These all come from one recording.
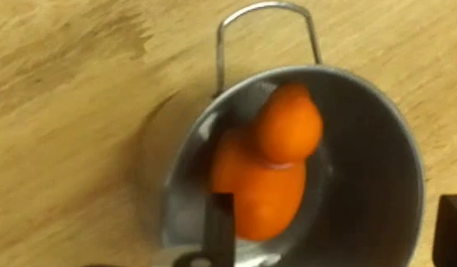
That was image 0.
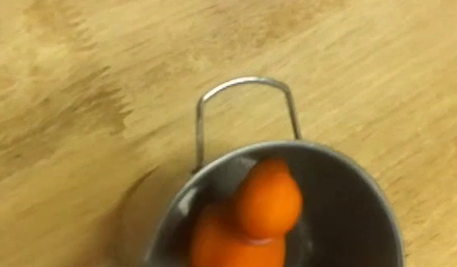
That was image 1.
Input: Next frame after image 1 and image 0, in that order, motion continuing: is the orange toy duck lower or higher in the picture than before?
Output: higher
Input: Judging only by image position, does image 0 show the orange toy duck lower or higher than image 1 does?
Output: higher
